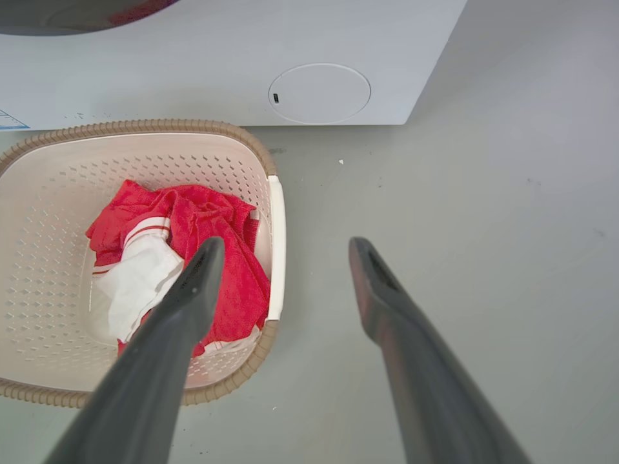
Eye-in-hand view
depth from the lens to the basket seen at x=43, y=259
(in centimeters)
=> about 34.3 centimeters
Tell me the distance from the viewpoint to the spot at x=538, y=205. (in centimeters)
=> about 42.2 centimeters
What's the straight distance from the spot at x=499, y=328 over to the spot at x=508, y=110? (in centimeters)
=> about 29.0 centimeters
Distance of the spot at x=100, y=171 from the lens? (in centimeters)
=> about 35.3 centimeters
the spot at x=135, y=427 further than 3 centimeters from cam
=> yes
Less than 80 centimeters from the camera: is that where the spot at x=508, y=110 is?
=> yes
